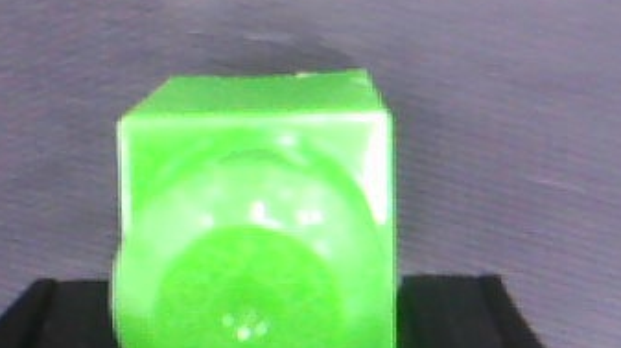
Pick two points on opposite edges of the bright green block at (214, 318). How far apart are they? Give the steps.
True size ≈ 2.9 cm
Edge pixels: (115, 321), (393, 315)
Size in the image = sqrt((393 - 115)^2 + (321 - 315)^2) = 278 px
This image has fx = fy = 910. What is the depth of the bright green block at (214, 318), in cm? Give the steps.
Distance from the camera = focal length * true size / size in the image = 910 * 2.9 / 278 = 9.5 cm
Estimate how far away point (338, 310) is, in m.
0.09
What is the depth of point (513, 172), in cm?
14.1
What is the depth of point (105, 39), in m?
0.14
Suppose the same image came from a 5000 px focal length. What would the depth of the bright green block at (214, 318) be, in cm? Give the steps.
Distance from the camera = focal length * true size / size in the image = 5000 * 2.9 / 278 = 52.2 cm
